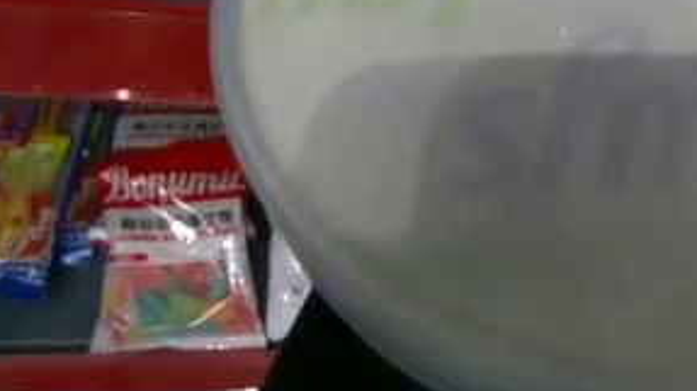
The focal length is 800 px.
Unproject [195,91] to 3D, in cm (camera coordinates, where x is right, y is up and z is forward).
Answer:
(-5.4, 3.9, 30.8)

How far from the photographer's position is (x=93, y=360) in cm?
66.1

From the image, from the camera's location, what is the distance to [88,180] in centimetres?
69.2

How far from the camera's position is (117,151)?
70.1cm

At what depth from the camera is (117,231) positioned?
0.671 meters

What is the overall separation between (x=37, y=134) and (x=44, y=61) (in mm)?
420

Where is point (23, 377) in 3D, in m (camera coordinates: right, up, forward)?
(-0.237, -0.135, 0.672)

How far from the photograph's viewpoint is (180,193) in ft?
2.206

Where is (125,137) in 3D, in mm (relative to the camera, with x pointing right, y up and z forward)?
(-182, 50, 719)

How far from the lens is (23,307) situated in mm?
669

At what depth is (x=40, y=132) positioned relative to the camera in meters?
0.704

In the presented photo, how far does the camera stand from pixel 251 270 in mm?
668

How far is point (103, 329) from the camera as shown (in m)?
0.663
